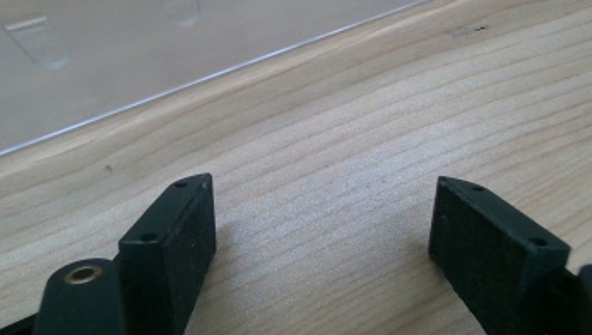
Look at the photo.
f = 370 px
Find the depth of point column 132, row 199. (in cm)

11.3

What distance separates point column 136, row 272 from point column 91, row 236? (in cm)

5.6

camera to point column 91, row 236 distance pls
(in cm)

10.6

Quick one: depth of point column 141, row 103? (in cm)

13.2

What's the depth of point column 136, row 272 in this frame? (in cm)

6.1

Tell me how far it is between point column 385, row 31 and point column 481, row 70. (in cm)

4.1

